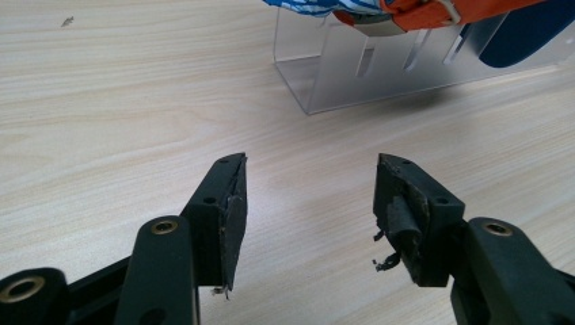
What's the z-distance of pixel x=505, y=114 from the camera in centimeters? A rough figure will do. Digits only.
24

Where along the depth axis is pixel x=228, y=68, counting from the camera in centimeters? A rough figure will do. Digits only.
23

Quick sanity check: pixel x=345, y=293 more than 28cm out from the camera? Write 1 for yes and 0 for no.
0

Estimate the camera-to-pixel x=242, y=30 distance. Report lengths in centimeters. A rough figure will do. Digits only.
26

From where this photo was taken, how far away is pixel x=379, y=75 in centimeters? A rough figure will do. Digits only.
20

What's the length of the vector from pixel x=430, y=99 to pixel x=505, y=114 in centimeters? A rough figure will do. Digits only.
6

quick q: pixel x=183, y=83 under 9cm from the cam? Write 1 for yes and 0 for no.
0

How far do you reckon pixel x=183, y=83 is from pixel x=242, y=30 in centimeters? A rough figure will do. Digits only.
9

